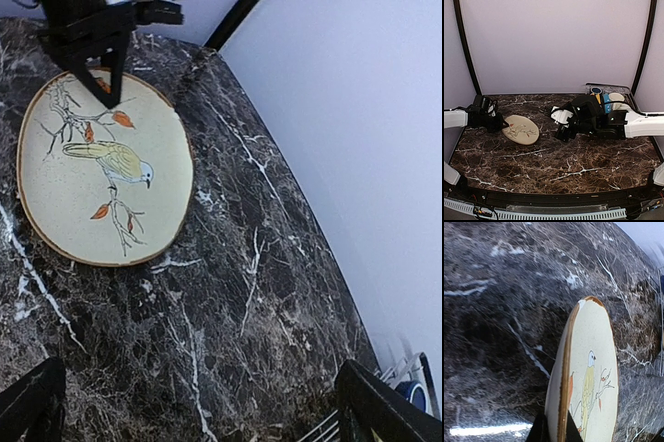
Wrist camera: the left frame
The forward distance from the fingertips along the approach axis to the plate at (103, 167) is 226 mm.
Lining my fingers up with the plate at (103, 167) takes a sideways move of 95 mm left.
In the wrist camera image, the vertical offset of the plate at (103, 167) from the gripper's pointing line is 8 mm up.
